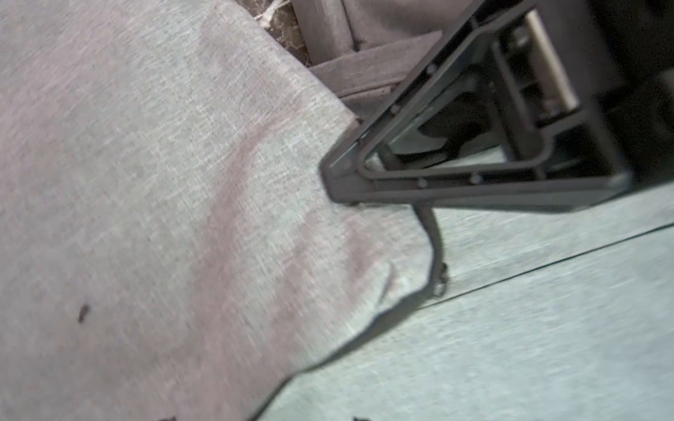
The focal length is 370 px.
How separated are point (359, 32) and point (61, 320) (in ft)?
0.619

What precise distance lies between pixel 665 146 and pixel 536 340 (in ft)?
0.469

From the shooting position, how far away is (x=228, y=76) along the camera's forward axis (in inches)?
6.18

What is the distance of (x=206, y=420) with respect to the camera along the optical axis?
130 mm

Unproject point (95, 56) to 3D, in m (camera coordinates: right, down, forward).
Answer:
(-0.117, -0.071, 0.166)

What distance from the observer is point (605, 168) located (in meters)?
0.109

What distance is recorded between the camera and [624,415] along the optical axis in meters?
0.216

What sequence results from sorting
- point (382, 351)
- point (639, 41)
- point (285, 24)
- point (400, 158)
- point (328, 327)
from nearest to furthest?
point (639, 41) < point (328, 327) < point (400, 158) < point (382, 351) < point (285, 24)

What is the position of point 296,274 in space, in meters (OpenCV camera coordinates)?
(-0.016, 0.022, 0.136)

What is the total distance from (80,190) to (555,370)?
0.246 m

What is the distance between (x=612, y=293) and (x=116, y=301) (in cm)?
24.5

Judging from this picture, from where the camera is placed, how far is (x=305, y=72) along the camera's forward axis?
0.514ft

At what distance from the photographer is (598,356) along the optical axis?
218 millimetres

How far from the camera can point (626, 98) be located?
0.102 m

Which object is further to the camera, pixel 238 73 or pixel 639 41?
pixel 238 73

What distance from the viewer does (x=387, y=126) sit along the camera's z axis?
135 millimetres

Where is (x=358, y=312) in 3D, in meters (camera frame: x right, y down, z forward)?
(0.006, 0.032, 0.126)

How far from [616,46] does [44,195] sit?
0.205 m

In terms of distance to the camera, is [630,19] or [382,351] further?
[382,351]

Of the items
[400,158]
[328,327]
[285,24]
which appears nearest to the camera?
[328,327]

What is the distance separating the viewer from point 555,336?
0.215 m

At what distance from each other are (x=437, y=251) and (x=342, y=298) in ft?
0.115

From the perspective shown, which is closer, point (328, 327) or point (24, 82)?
point (328, 327)
